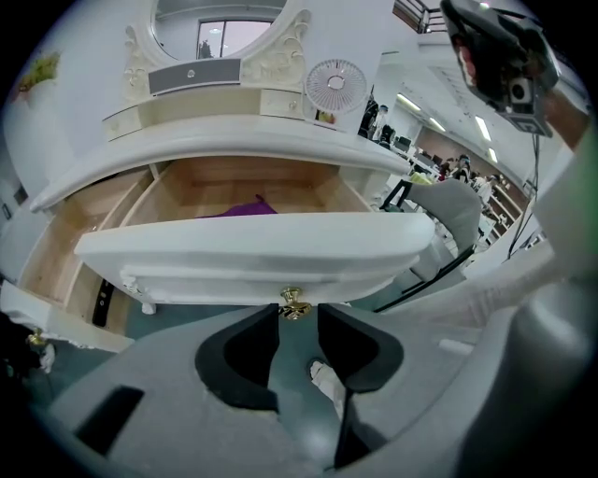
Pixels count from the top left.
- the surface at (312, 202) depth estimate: 30.8 cm.
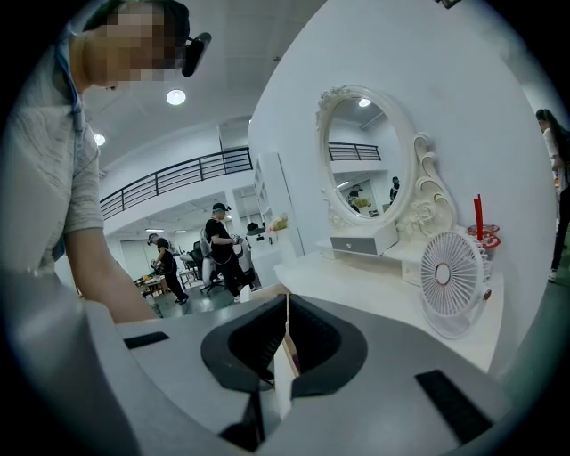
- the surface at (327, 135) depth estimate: 66.7 cm.
